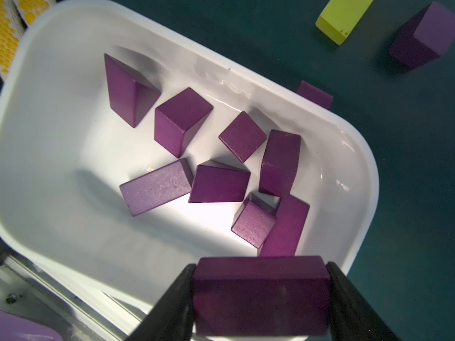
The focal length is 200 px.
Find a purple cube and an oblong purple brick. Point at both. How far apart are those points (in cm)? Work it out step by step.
Purple cube: at (180, 116), depth ≈ 16.6 cm
Oblong purple brick: at (219, 180), depth ≈ 16.5 cm
Gap across the image ≈ 6.0 cm
Depth gap = 16.6 - 16.5 = 0.1 cm
Total distance = sqrt(gap across the image^2 + depth gap^2) = sqrt(6.0^2 + 0.1^2) = 6.0 cm
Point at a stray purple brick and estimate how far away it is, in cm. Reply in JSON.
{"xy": [165, 184], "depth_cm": 17.5}
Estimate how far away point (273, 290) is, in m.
0.078
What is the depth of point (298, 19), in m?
0.183
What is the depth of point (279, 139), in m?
0.173
